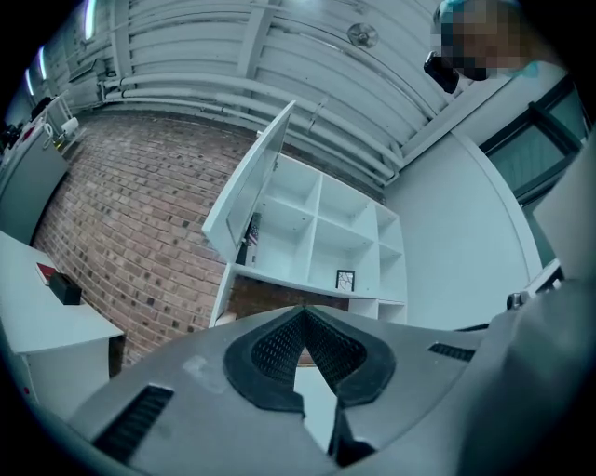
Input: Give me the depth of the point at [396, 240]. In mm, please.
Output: roughly 916 mm
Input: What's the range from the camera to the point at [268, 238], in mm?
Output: roughly 762 mm
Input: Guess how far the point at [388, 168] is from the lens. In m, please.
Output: roughly 1.248 m
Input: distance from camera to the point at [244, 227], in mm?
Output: roughly 449 mm
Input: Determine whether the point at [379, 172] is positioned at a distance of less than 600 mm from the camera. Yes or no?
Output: no
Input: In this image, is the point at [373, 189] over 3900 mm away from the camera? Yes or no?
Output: no
